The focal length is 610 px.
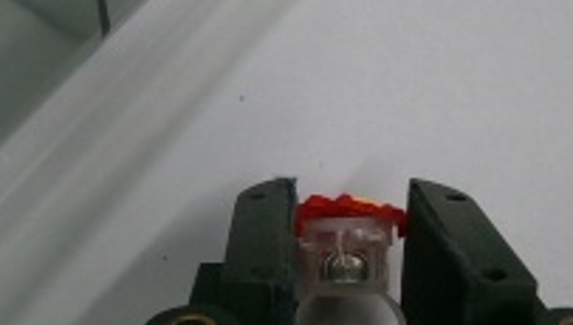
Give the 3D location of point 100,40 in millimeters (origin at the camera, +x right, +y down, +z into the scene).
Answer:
(-35, -23, 118)

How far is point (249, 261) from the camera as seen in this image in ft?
0.262

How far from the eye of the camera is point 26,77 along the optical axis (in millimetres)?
102

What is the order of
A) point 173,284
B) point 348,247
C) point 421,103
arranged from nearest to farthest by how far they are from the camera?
point 348,247
point 173,284
point 421,103

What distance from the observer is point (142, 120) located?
4.91 inches

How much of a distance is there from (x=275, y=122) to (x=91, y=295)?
5.0 centimetres

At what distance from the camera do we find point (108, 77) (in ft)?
0.416

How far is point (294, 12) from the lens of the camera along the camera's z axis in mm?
139

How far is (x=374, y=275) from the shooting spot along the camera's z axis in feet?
0.301

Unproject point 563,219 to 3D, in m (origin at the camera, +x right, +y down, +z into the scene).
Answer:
(0.060, 0.012, 0.132)

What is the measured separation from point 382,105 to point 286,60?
2.3 cm

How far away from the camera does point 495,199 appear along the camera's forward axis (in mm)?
131

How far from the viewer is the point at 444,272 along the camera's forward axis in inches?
3.24

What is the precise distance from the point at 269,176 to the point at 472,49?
5.9cm

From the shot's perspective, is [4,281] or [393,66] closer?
[4,281]

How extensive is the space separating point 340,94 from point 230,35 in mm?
27

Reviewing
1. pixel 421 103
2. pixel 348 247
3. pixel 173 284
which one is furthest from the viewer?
pixel 421 103

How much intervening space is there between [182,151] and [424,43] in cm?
6.1

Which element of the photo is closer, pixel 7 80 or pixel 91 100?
pixel 7 80

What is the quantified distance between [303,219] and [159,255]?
0.035 m

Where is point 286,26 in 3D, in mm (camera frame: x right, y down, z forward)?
(0, -30, 138)

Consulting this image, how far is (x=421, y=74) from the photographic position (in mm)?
139

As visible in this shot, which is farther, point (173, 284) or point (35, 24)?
point (173, 284)
